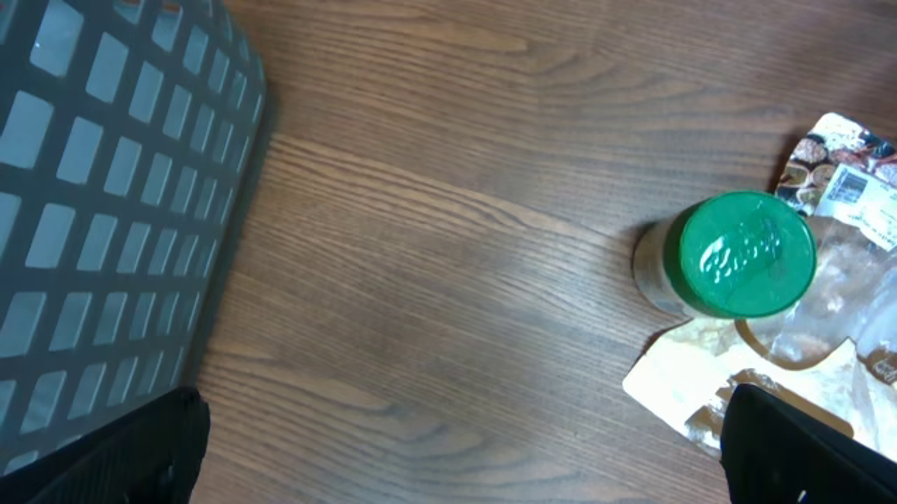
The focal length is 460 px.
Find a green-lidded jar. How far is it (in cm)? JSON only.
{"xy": [723, 261], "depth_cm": 22.5}
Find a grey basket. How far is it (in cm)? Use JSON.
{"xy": [132, 81], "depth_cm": 19.8}
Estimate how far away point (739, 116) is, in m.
0.32
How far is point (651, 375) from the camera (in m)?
0.30
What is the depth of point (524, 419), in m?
0.31
